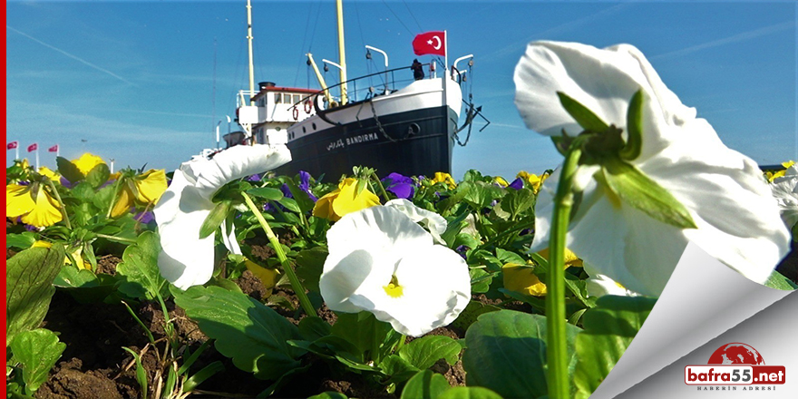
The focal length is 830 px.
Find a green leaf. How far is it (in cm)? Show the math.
Pixel: (243, 330)
Edges: (174, 288), (299, 366)
Size in pixels = sqrt((299 - 174)^2 + (366 - 288)^2) = 147 px
Actual size: about 5.3 cm
Distance from the camera = focal length * actual size / size in pixels = 830 * 5.3 / 147 = 29.9 cm
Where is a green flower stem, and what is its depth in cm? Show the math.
Pixel: (282, 258)
Edges: (245, 192), (313, 316)
Size in pixels = sqrt((313 - 245)^2 + (316 - 192)^2) = 141 px
Actual size: about 5.3 cm
Distance from the camera = focal length * actual size / size in pixels = 830 * 5.3 / 141 = 31.2 cm
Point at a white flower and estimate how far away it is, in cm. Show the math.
Pixel: (659, 159)
Edges: (526, 53), (763, 281)
Size in pixels = sqrt((763 - 526)^2 + (281 - 53)^2) = 329 px
Actual size: about 7.2 cm
Distance from the camera = focal length * actual size / size in pixels = 830 * 7.2 / 329 = 18.2 cm
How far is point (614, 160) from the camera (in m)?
0.174
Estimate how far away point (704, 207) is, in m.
0.183
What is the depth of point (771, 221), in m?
0.181
